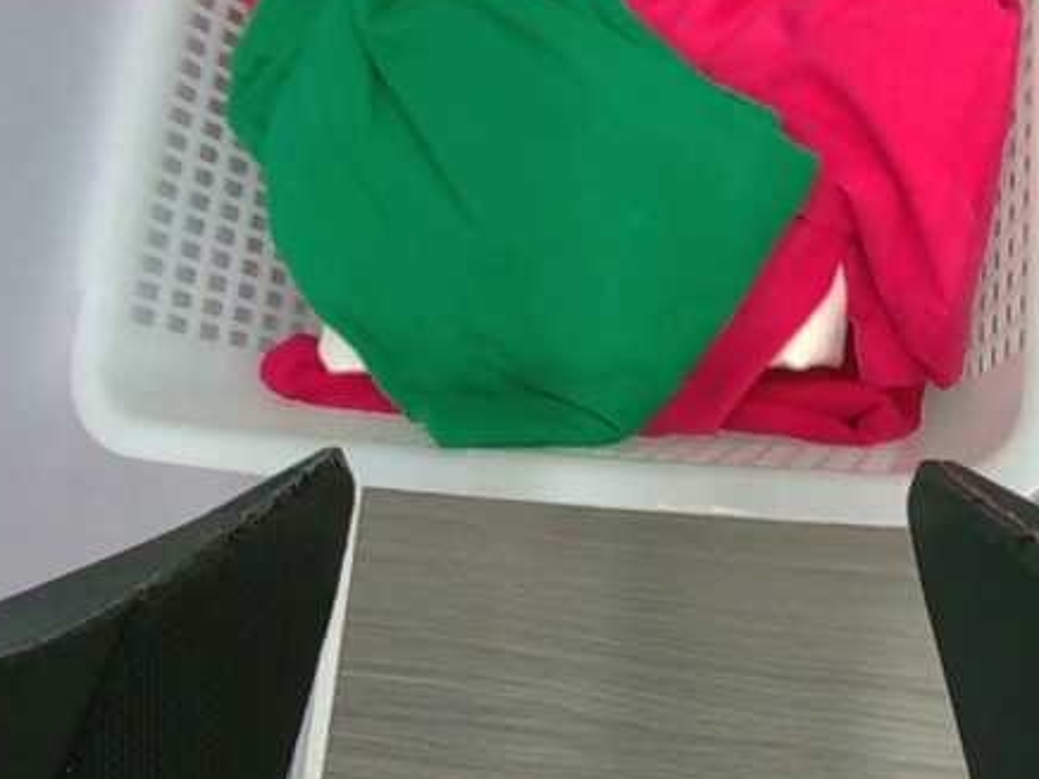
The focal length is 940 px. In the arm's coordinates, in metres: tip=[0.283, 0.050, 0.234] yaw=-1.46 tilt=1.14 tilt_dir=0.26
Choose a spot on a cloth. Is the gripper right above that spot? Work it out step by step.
Cloth: pixel (444, 84)
Spot straight below the gripper: (768, 520)
Error right in the image ≈ -0.102 m
Error up in the image ≈ 0.144 m
Image right, in the arm's axes = (cos(yaw), sin(yaw)) = (cos(-1.46), sin(-1.46)) = (0.111, -0.994)
Image up, in the arm's axes = (-sin(yaw), cos(yaw)) = (0.994, 0.111)
Move = error right × image right + error up × image up = -0.102 × (0.111, -0.994) + 0.144 × (0.994, 0.111) = (0.132, 0.117) m
Goal = tip + move = (0.283, 0.050) + (0.132, 0.117) = (0.415, 0.167) m
Distance to move = √(0.132² + 0.117²) = 0.176 m
Lined up (within 0.02 m)? 0.176 ≥ 0.02, so no
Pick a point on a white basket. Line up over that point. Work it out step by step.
White basket: pixel (189, 294)
Spot straight below the gripper: (768, 520)
Error right in the image ≈ -0.242 m
Error up in the image ≈ 0.098 m
Image right, in the arm's axes = (cos(yaw), sin(yaw)) = (cos(-1.46), sin(-1.46)) = (0.111, -0.994)
Image up, in the arm's axes = (-sin(yaw), cos(yaw)) = (0.994, 0.111)
Move = error right × image right + error up × image up = -0.242 × (0.111, -0.994) + 0.098 × (0.994, 0.111) = (0.071, 0.251) m
Goal = tip + move = (0.283, 0.050) + (0.071, 0.251) = (0.354, 0.301) m
Distance to move = √(0.071² + 0.251²) = 0.261 m
Lined up to begin with (within 0.02 m)? 0.261 ≥ 0.02, so no
